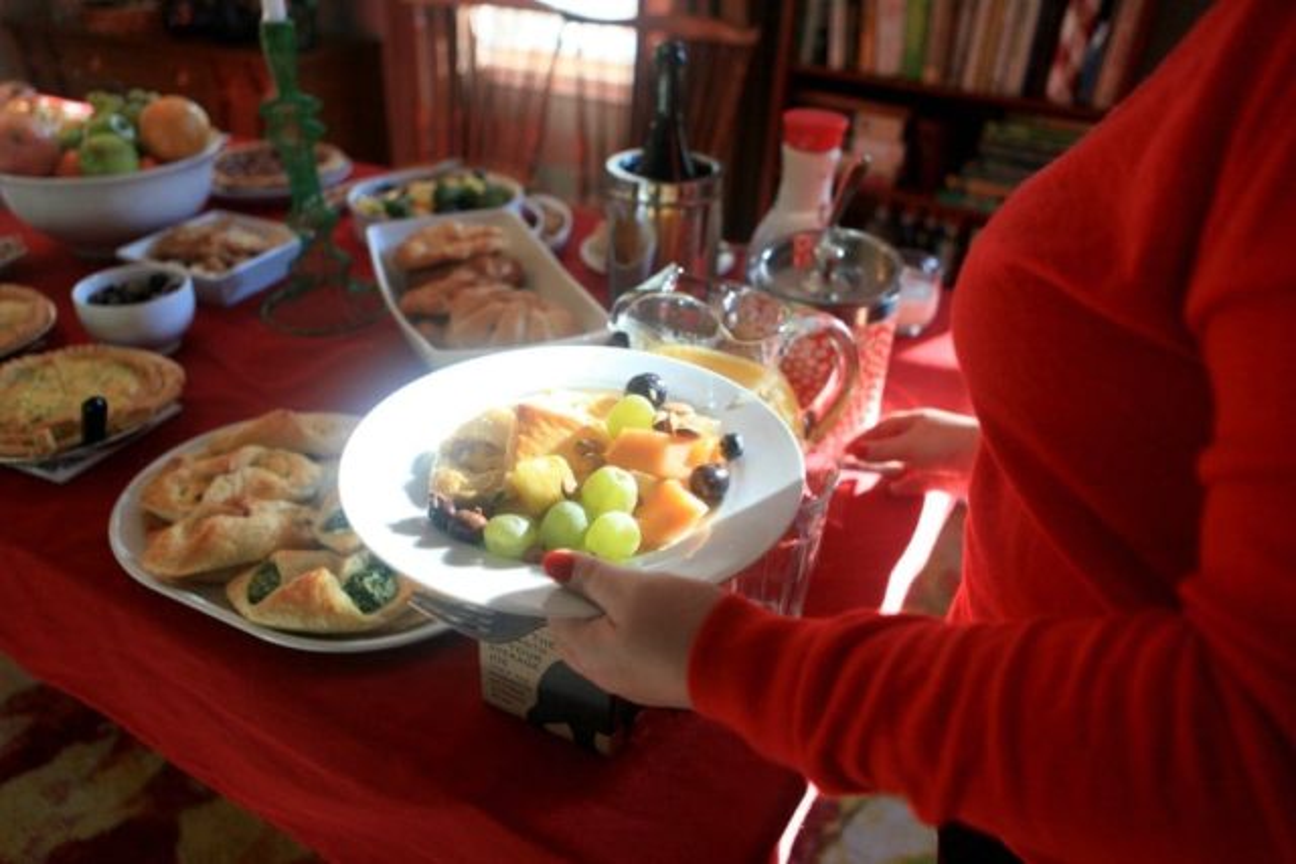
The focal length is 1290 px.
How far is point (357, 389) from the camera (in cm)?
112.4
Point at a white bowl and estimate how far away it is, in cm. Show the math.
Location: (519, 249)
Edges: (373, 262), (606, 312)
Size in pixels = sqrt((606 - 373)^2 + (312 - 262)^2) = 238 px
Physical size: about 23.3 cm
Depth = focal length * physical size / size in pixels = 1290 * 23.3 / 238 = 126.3 cm
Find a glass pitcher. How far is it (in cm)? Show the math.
Location: (742, 340)
Edges: (628, 292), (855, 389)
Size in pixels = sqrt((855 - 628)^2 + (389 - 292)^2) = 247 px
Physical size: about 18.7 cm
Depth = focal length * physical size / size in pixels = 1290 * 18.7 / 247 = 97.7 cm
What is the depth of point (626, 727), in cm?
76.4
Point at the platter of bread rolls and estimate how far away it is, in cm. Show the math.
Location: (264, 539)
Edges: (146, 470), (442, 632)
Size in pixels = sqrt((442 - 146)^2 + (632 - 470)^2) = 337 px
Physical size: about 23.0 cm
Depth = focal length * physical size / size in pixels = 1290 * 23.0 / 337 = 88.0 cm
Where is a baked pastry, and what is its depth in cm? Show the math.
Location: (320, 593)
Edges: (225, 591), (410, 593)
Size in pixels = sqrt((410 - 225)^2 + (593 - 591)^2) = 185 px
Physical size: about 12.0 cm
Depth = focal length * physical size / size in pixels = 1290 * 12.0 / 185 = 83.7 cm
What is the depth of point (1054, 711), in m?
0.569
